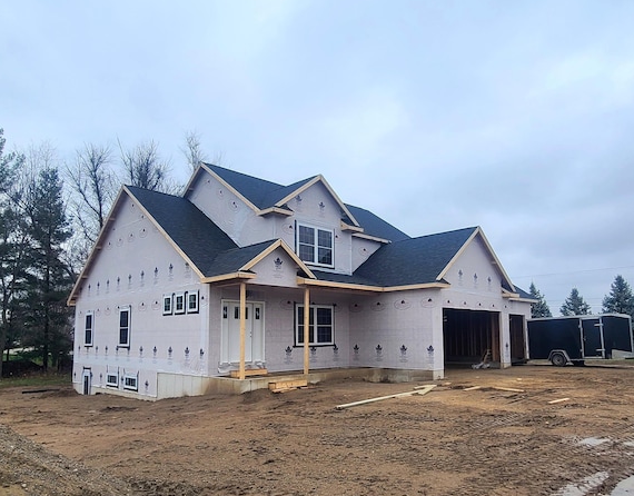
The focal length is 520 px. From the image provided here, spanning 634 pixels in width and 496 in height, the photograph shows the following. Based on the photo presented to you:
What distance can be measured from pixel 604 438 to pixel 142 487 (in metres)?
6.98

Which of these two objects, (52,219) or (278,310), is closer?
(278,310)

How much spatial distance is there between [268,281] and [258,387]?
9.86 ft

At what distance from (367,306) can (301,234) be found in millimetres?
3749

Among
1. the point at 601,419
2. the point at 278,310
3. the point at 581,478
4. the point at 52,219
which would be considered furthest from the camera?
the point at 52,219

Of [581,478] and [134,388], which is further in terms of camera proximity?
[134,388]

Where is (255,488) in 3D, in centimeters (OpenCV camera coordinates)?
(-71, 278, 605)

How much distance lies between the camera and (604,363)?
25093 millimetres

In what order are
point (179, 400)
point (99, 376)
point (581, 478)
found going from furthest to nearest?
point (99, 376) → point (179, 400) → point (581, 478)

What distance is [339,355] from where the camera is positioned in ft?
64.5

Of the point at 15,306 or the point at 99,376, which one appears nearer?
the point at 99,376

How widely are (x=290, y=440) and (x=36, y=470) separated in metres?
4.65

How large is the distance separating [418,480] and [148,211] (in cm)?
1427

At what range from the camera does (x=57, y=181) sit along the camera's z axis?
3333cm

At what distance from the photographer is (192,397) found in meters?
14.8

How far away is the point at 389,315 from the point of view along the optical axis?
1904 centimetres

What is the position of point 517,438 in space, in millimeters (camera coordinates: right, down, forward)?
(3191, 3033, 8334)

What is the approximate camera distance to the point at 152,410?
44.8 ft

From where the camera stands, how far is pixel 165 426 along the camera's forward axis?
1080 centimetres

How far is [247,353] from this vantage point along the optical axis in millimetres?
16509

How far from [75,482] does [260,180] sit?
17.5 metres

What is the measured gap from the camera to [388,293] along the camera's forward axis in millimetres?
19028

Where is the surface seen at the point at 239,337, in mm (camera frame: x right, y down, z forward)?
(-2356, 2732, 15980)
